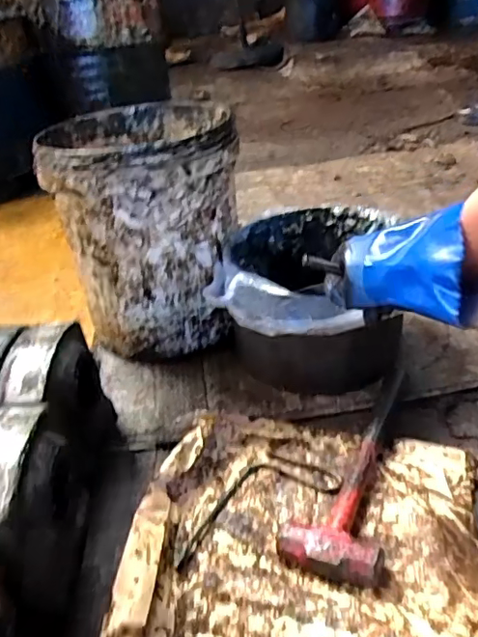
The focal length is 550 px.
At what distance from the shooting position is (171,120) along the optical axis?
93.1cm

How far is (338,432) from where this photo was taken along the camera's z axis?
0.742 metres

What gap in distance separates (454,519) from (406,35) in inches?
91.90

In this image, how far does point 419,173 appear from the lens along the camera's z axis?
4.642 feet

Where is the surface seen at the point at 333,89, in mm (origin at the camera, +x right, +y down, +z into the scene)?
(361, -876, 2072)

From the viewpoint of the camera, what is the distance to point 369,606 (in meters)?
0.553

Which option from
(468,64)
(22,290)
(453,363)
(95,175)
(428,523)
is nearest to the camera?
(428,523)

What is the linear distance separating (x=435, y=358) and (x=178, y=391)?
40.1cm

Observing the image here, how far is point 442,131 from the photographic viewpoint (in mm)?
1581

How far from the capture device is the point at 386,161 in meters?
1.491

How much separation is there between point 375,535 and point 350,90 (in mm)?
1829

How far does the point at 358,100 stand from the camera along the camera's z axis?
6.290ft

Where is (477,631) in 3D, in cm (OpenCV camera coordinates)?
(22.7, 29.8, 52.4)

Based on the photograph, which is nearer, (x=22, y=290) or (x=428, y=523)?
(x=428, y=523)

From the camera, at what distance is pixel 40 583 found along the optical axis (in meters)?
0.534

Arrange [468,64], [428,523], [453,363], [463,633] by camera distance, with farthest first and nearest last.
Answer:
[468,64] → [453,363] → [428,523] → [463,633]

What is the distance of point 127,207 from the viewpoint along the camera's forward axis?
0.743m

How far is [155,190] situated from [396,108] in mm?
1347

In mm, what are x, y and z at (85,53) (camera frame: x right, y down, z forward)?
(-460, -797, 1639)

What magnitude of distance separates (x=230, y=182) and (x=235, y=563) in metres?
0.524

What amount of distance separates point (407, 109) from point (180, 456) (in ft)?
4.993

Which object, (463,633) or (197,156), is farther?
(197,156)

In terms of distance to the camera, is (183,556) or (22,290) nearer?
(183,556)
